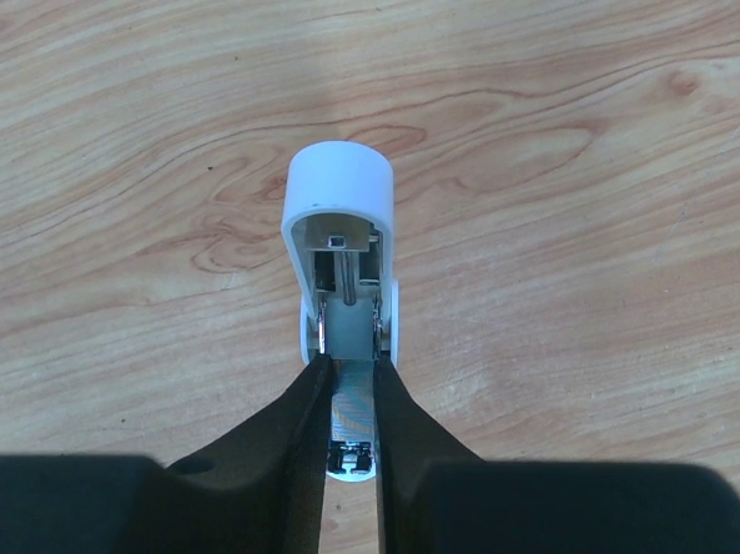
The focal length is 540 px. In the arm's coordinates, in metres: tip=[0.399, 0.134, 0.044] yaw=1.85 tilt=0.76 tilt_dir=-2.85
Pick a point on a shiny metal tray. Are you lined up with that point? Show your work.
Shiny metal tray: at (352, 331)
Where the gripper would land if it went straight down: (357, 348)
Gap right in the image ~ 0.000 m
Gap up in the image ~ 0.009 m
Image right, in the arm's axes = (cos(yaw), sin(yaw)) = (cos(1.85), sin(1.85)) = (-0.276, 0.961)
Image up, in the arm's axes = (-sin(yaw), cos(yaw)) = (-0.961, -0.276)
Move = gap right * image right + gap up * image up = 0.000 * (-0.276, 0.961) + 0.009 * (-0.961, -0.276) = (-0.009, -0.002) m
Target = tip + move = (0.399, 0.134) + (-0.009, -0.002) = (0.390, 0.132) m
Distance to move = sqrt((-0.009)**2 + (-0.002)**2) = 0.009 m
Lined up (within 0.02 m)? 0.009 < 0.02, so yes
